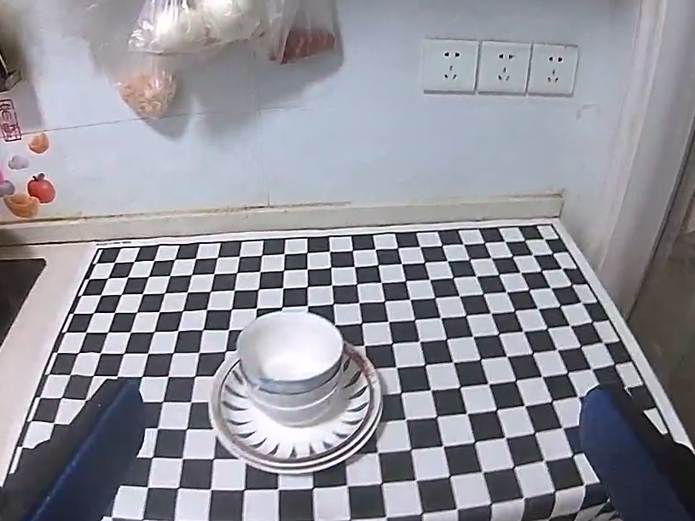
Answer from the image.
Prompt: How wide is the wide bowl @ (290, 350), so I know how far to open the claw? Roughly is fine.
Response: 0.12m.

Prompt: depth check: the black-and-white checkered cloth @ (484, 331) vs the wide bowl @ (290, 350), which is farther
Response: The black-and-white checkered cloth.

